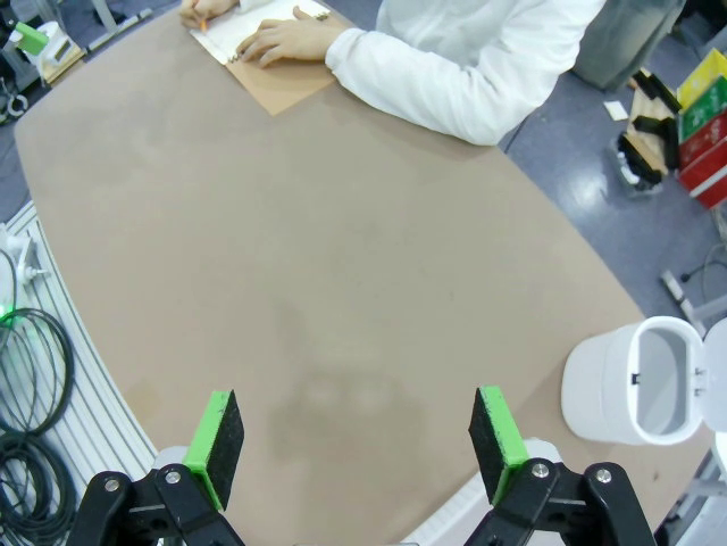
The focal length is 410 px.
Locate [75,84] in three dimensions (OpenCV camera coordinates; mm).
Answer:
(-517, -355, 549)

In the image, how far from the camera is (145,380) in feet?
1.417

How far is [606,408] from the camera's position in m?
0.362

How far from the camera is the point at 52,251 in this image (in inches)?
18.28

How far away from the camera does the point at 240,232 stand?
0.489 metres

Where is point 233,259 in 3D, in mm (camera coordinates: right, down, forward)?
(-156, -27, 479)

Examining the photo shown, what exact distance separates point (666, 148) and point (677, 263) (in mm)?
635

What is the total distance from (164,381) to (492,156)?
51.9cm

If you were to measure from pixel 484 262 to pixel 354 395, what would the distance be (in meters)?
0.226

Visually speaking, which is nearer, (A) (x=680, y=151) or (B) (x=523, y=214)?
(B) (x=523, y=214)

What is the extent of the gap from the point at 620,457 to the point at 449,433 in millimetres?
253

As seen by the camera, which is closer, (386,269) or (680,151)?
(386,269)

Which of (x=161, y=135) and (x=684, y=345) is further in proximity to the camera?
(x=161, y=135)

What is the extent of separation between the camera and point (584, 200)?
5.260ft

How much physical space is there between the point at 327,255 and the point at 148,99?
0.393 meters

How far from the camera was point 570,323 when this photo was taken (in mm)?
485

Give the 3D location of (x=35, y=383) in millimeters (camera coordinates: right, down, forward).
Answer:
(-570, 176, 540)

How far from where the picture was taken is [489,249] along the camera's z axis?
1.655 ft

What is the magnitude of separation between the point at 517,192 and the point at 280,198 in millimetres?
318

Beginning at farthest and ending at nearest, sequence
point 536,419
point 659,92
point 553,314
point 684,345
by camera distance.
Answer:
point 659,92 → point 553,314 → point 536,419 → point 684,345

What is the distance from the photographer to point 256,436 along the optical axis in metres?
0.425

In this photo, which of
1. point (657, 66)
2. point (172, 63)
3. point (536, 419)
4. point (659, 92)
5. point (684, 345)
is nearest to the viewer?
point (684, 345)

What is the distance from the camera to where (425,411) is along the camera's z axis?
445 mm
